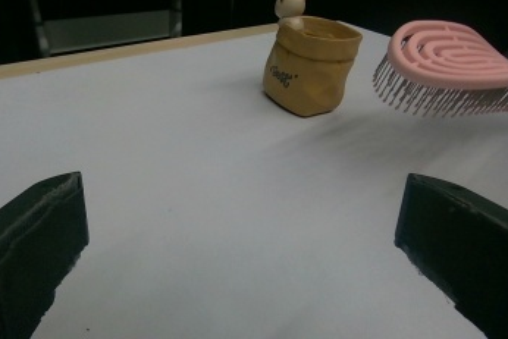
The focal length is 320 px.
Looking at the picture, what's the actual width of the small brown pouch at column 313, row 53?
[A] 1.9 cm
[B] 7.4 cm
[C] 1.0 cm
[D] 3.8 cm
B

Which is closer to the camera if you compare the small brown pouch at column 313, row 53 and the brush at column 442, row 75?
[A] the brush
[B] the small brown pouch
A

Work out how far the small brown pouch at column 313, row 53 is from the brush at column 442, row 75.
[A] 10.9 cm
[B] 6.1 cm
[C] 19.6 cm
A

